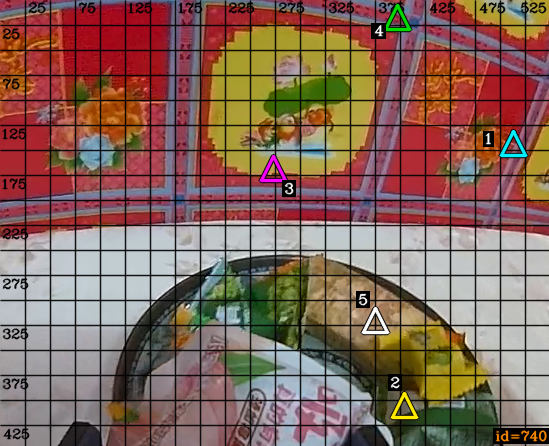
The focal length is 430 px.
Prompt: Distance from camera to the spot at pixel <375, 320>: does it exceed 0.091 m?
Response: Yes

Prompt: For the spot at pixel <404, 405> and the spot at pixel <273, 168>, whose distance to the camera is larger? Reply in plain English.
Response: Of the pair the spot at pixel <404, 405> and the spot at pixel <273, 168>, the one farther out is the spot at pixel <273, 168>.

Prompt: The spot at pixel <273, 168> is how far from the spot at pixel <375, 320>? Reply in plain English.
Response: The real-world distance between the spot at pixel <375, 320> and the spot at pixel <273, 168> is approximately 0.145 m.

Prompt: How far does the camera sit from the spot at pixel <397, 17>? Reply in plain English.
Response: The depth of the spot at pixel <397, 17> is 0.259 m.

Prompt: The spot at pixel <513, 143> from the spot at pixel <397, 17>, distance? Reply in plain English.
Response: From the spot at pixel <513, 143> to the spot at pixel <397, 17> it is 0.164 m.

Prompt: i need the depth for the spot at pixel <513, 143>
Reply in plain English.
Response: From the viewpoint of this photo, the spot at pixel <513, 143> is 0.341 m away.

